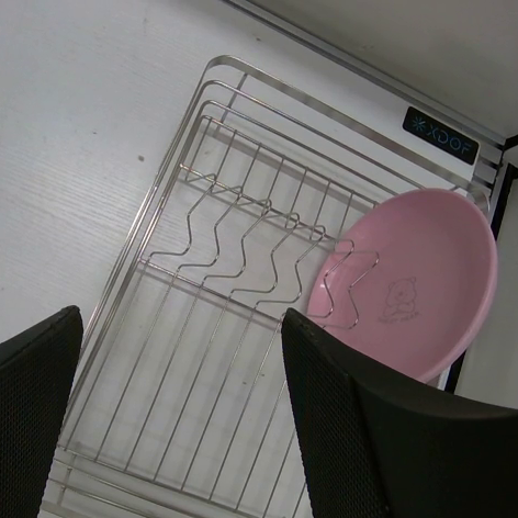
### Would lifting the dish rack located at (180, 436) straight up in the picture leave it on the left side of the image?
Yes.

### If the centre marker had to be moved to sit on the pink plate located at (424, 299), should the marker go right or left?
Right.

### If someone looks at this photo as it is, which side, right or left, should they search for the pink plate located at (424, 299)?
Right.

